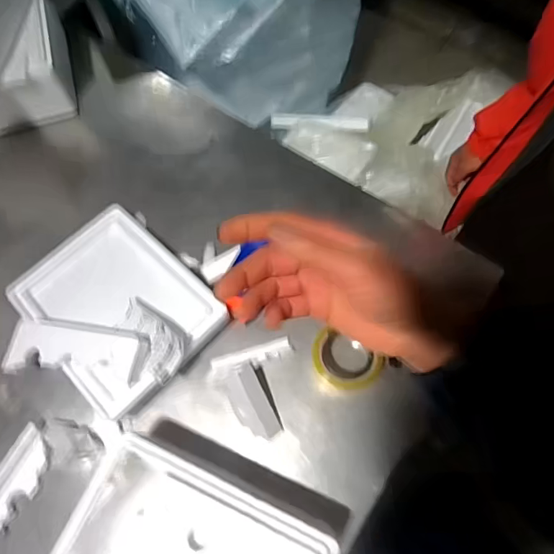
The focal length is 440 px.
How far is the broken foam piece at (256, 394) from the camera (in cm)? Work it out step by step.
Endpoints: (269, 341), (269, 440)
Physical size: about 14.5 cm
Size in the image = 440 - 341 = 99 px
Depth = focal length * physical size / size in the image = 440 * 14.5 / 99 = 64.4 cm
